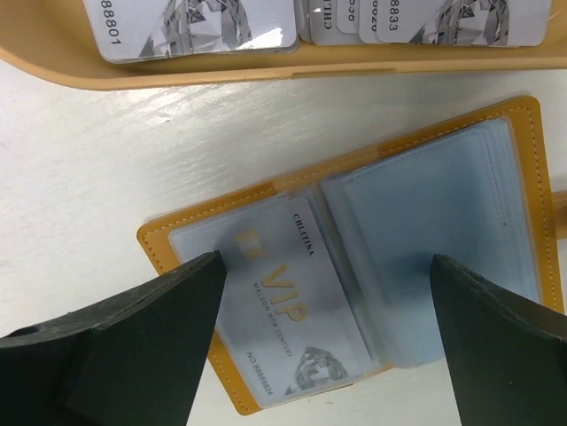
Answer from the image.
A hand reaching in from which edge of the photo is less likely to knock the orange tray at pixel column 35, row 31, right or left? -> Right
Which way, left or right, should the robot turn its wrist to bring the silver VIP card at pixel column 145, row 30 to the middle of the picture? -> Left
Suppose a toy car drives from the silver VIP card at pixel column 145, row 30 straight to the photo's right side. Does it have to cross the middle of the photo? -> Yes
